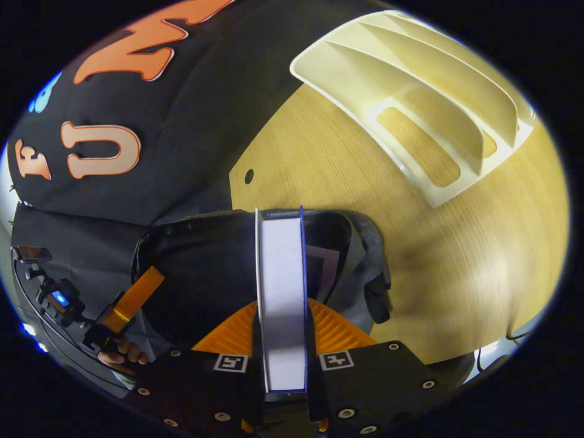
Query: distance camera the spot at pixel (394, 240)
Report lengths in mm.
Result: Maybe 255 millimetres.
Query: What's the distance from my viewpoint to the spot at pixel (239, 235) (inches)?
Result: About 11.2 inches from the camera.
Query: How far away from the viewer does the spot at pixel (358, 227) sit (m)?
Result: That's 0.277 metres.
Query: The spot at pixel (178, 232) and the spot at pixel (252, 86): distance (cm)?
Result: The distance is about 49.0 centimetres.
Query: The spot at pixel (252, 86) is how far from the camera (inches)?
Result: The depth is 16.6 inches.
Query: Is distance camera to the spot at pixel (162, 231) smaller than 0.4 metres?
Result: Yes
